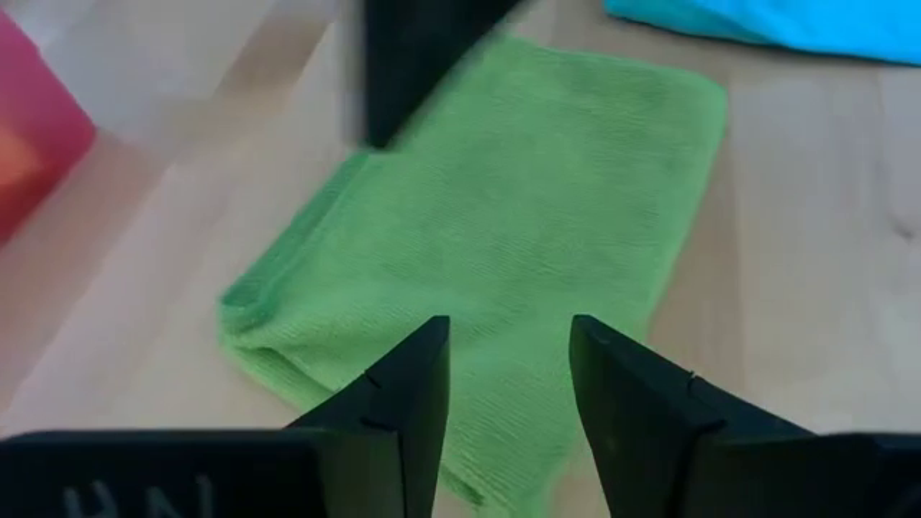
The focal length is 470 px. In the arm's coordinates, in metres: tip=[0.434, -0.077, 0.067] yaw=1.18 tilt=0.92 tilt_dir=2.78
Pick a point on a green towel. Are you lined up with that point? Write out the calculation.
Green towel: pixel (510, 225)
Going straight down, the gripper lands at: (504, 416)
Gap right in the picture ~ 0.006 m
Gap up in the picture ~ 0.082 m
Picture right, in the arm's axes = (cos(yaw), sin(yaw)) = (cos(1.18), sin(1.18)) = (0.381, 0.925)
Picture up, in the arm's axes = (-sin(yaw), cos(yaw)) = (-0.925, 0.381)
Move = gap right * picture right + gap up * picture up = 0.006 * (0.381, 0.925) + 0.082 * (-0.925, 0.381) = (-0.074, 0.037) m
Goal = tip + move = (0.434, -0.077) + (-0.074, 0.037) = (0.360, -0.040) m
Length of the move = sqrt((-0.074)**2 + 0.037**2) = 0.083 m
Lined up (within 0.02 m)? 0.083 >= 0.02, so no
